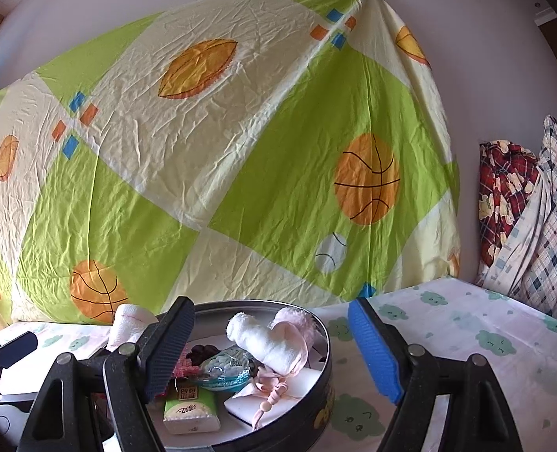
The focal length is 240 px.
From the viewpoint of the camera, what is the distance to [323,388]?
0.505 ft

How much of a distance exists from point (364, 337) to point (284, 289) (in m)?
0.34

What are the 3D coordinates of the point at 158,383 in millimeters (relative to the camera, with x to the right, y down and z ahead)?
(-41, 54, 63)

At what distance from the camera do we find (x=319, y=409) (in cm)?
14.7

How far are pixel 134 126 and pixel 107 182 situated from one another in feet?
0.36

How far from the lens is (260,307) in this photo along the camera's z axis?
13.12 inches

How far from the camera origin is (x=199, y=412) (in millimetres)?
155

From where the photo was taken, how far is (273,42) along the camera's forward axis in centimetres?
35.8

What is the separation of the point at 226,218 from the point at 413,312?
1.143ft

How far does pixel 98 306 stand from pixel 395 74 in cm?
77.3

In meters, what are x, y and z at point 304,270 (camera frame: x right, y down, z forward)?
(0.047, 0.078, 0.419)

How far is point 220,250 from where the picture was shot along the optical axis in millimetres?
402

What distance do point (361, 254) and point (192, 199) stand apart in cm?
31.1

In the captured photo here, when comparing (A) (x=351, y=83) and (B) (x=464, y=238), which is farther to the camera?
(B) (x=464, y=238)

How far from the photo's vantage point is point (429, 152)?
38.5 cm

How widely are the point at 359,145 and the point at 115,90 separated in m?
0.47

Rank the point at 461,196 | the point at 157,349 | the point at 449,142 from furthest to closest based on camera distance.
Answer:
the point at 461,196 > the point at 449,142 > the point at 157,349

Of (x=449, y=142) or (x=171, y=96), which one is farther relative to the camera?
(x=449, y=142)

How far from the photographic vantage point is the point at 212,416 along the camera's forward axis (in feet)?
0.51

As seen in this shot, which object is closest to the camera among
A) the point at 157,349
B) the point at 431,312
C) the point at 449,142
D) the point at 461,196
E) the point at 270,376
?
the point at 157,349

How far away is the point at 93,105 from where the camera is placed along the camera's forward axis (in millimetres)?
321

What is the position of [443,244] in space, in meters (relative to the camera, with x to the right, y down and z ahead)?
(0.329, 0.033, 0.397)

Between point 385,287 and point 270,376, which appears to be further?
point 385,287
